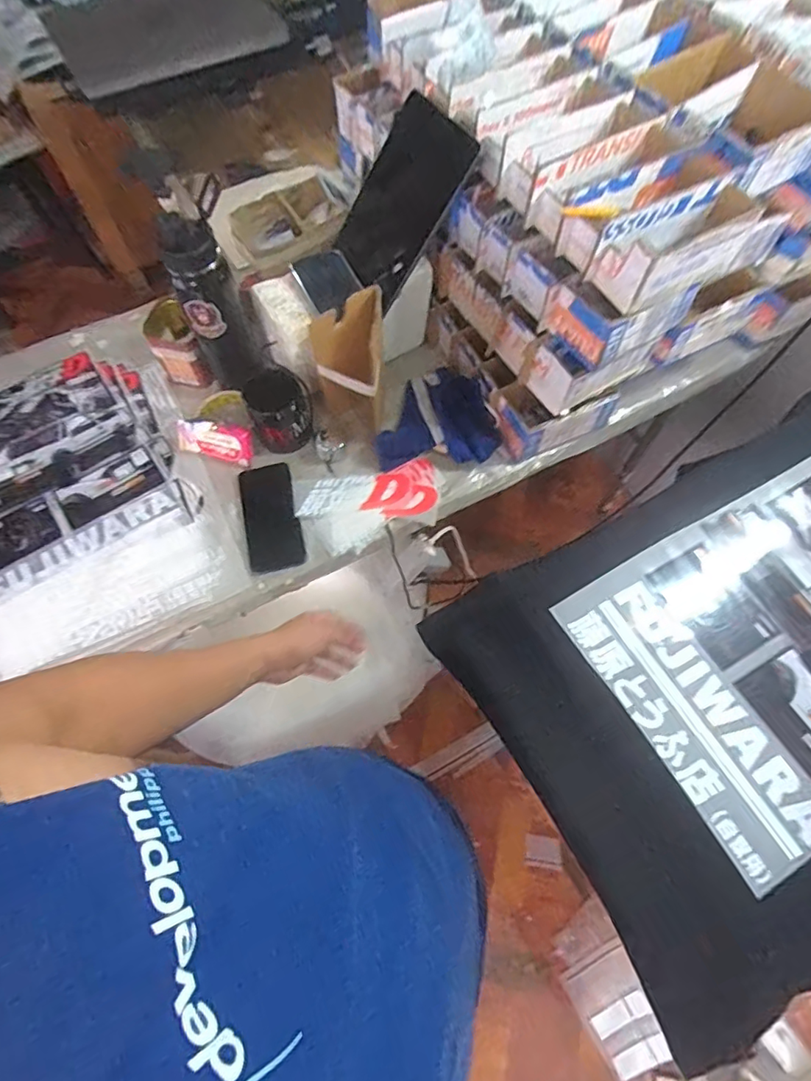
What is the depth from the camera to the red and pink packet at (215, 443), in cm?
82.6
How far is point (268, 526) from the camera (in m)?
0.787
